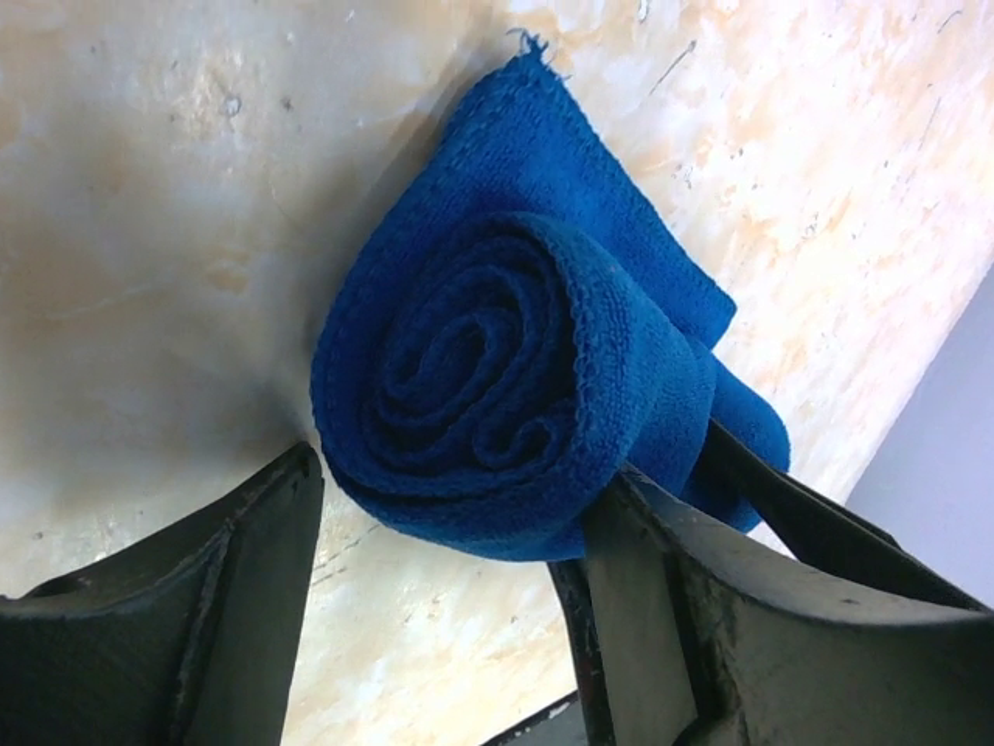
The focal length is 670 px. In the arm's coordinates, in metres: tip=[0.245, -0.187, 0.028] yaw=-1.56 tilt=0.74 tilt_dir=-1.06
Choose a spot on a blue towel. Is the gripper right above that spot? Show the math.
Blue towel: pixel (519, 369)
Spot straight below the gripper: (445, 460)
Offset right in the image ≈ 0.006 m
Offset up in the image ≈ 0.028 m
Image right, in the arm's axes = (cos(yaw), sin(yaw)) = (cos(-1.56), sin(-1.56)) = (0.011, -1.000)
Image up, in the arm's axes = (-sin(yaw), cos(yaw)) = (1.000, 0.011)
Move = offset right × image right + offset up × image up = 0.006 × (0.011, -1.000) + 0.028 × (1.000, 0.011) = (0.028, -0.006) m
Goal = tip + move = (0.245, -0.187) + (0.028, -0.006) = (0.273, -0.193) m
Distance to move = √(0.028² + (-0.006)²) = 0.029 m
Lined up (within 0.02 m)? 0.029 ≥ 0.02, so no
